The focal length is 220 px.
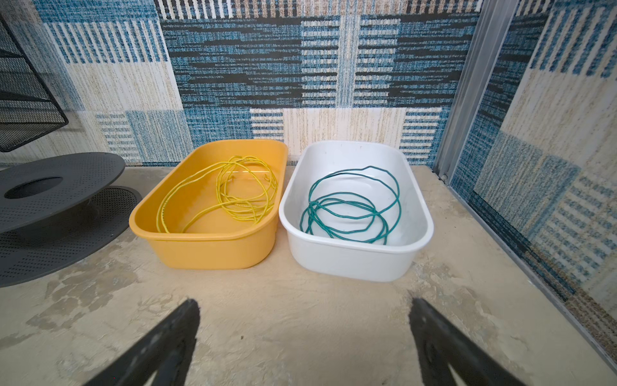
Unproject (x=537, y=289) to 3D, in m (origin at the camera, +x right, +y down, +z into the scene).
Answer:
(0.253, 0.101, 0.236)

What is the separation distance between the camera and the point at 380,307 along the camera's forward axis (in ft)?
0.726

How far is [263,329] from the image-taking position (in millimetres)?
205

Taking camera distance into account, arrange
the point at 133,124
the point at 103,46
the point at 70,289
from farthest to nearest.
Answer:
the point at 133,124, the point at 103,46, the point at 70,289

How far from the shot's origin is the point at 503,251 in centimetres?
27.6

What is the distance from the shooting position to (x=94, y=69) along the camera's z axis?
1.405ft

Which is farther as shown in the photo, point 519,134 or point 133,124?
point 133,124

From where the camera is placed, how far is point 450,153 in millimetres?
455

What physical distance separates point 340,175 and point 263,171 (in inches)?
5.94

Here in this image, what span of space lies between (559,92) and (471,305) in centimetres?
27.4

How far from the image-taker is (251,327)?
0.678 ft

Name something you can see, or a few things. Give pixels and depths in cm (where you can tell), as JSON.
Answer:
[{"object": "teal cable", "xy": [314, 210]}, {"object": "white tub", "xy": [347, 262], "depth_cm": 22.0}, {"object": "yellow cable", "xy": [245, 214]}, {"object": "grey spool", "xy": [83, 187], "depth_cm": 28.2}, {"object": "yellow tub", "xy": [201, 249], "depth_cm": 22.2}]

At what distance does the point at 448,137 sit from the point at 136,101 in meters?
0.654

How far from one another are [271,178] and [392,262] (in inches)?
9.79

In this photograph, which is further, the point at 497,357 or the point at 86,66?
the point at 86,66

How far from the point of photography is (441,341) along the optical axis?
75 mm

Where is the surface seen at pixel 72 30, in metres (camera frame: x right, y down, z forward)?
(-0.426, -0.274, 0.396)

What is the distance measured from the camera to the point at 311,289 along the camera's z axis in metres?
0.239
